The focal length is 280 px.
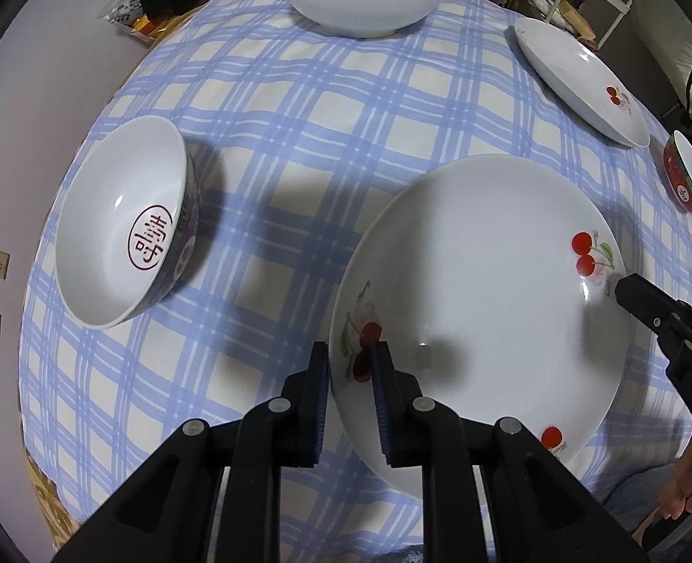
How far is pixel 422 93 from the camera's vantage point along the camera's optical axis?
0.514ft

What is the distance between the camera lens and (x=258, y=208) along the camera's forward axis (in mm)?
148

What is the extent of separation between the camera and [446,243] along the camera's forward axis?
0.434ft

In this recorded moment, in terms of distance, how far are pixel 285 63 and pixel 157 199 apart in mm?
133

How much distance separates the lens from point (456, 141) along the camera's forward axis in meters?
0.151

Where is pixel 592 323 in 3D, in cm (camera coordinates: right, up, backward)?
(15.8, -2.8, -12.9)

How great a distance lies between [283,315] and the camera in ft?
0.467

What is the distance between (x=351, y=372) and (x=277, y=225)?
8.5 cm

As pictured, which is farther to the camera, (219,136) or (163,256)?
(219,136)

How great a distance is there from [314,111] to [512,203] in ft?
0.423

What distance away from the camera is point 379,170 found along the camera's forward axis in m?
0.151

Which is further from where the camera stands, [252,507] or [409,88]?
[409,88]

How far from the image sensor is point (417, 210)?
0.396ft

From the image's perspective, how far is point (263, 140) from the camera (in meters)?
0.153

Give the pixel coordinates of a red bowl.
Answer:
(678, 175)

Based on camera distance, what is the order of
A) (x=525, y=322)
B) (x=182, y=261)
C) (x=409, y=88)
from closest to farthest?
(x=182, y=261) → (x=525, y=322) → (x=409, y=88)

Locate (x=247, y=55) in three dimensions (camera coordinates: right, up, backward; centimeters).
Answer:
(-8.1, 18.2, -16.4)

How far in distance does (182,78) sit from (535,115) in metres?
0.293
